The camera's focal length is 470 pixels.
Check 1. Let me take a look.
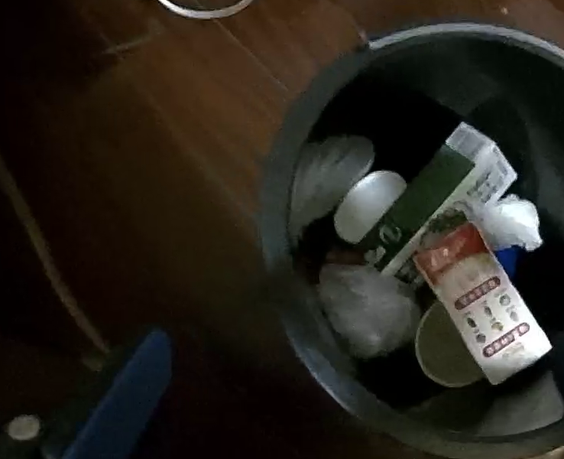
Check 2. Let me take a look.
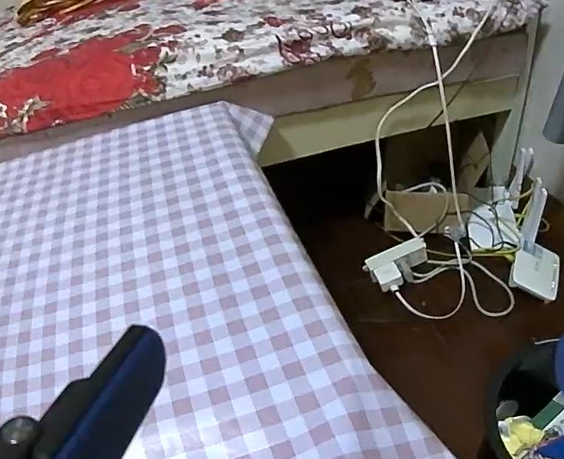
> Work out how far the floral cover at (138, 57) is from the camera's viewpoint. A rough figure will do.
72 cm or so.
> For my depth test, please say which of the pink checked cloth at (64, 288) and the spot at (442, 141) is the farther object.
The spot at (442, 141) is the more distant one.
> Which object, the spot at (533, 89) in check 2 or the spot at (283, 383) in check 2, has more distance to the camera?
The spot at (533, 89) in check 2.
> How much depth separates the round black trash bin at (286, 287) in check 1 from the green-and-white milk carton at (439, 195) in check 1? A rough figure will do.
10 cm.
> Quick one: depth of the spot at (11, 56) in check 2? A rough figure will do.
About 87 cm from the camera.
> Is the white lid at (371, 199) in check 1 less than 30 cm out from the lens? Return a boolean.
False
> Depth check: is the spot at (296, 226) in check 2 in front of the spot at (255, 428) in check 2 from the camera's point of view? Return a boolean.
False
